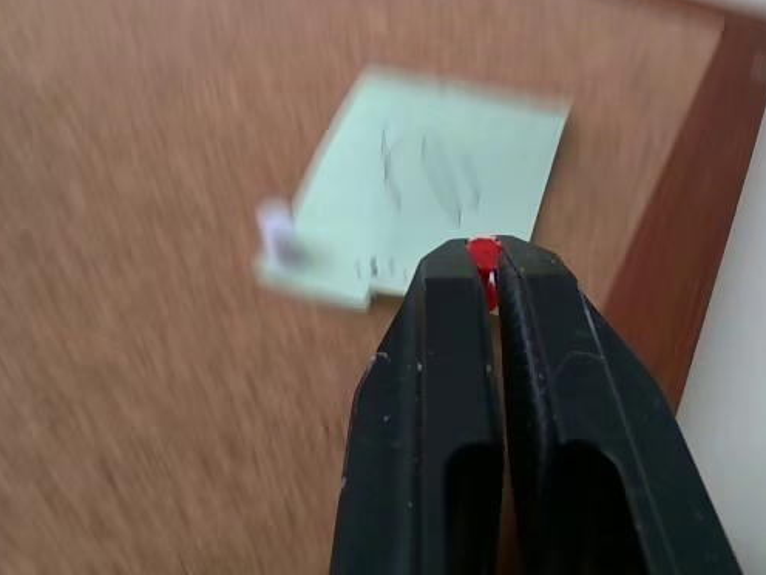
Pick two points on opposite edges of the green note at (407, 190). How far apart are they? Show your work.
Actual size ~ 5.2 cm
Edge pixels: (312, 162), (532, 228)
Size in pixels = sqrt((532 - 312)**2 + (228 - 162)**2) = 230 px
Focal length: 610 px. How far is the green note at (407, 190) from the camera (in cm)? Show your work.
Distance from the camera = focal length * actual size / size in pixels = 610 * 5.2 / 230 = 13.8 cm
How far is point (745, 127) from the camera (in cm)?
15.3
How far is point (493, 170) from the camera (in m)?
0.14
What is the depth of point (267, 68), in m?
0.17
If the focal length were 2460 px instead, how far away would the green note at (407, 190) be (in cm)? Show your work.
Distance from the camera = focal length * actual size / size in pixels = 2460 * 5.2 / 230 = 55.6 cm
